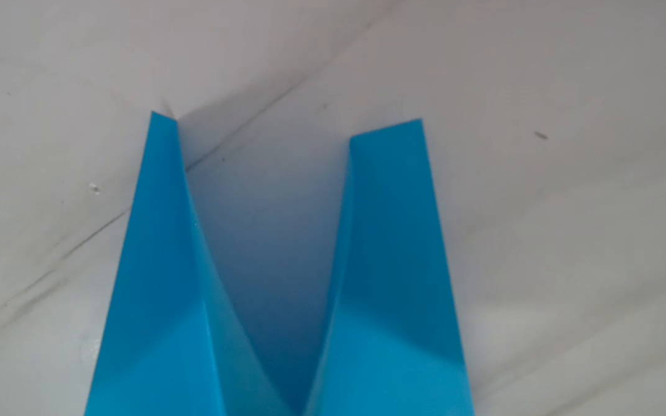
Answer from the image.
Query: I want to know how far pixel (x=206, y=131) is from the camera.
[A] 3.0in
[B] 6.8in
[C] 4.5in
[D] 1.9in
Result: C
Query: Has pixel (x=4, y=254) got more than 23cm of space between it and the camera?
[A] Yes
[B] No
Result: B
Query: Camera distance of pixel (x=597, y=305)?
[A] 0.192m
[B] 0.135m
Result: B
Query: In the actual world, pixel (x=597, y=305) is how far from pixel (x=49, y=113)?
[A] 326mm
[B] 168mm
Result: B
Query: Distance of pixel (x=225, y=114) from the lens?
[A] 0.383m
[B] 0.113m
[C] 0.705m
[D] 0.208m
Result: B
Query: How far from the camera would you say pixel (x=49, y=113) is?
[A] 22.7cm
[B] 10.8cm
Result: B
